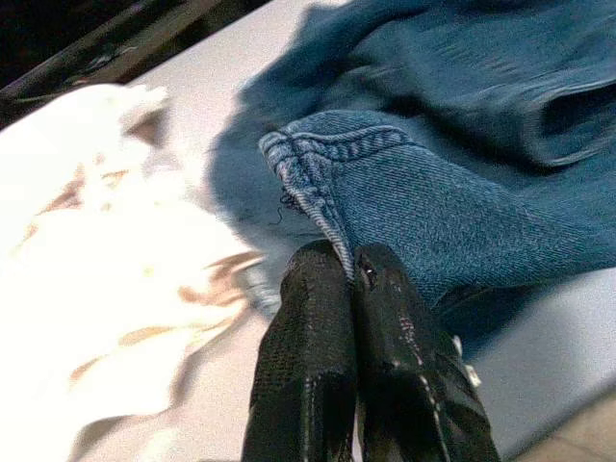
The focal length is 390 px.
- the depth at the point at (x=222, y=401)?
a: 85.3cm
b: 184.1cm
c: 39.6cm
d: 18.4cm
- d
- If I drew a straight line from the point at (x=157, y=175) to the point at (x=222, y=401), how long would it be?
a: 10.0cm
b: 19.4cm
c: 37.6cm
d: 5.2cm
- b
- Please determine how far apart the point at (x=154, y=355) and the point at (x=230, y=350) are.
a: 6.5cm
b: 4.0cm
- b
